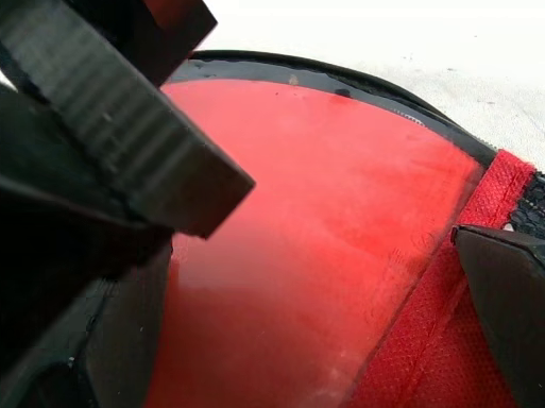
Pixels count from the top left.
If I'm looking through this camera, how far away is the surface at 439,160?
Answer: 127 millimeters
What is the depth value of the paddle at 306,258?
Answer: 108 millimeters
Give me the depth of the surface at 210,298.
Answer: 101 millimeters
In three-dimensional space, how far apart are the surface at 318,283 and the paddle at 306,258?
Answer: 7 millimeters
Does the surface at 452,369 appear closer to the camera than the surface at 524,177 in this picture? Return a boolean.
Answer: true
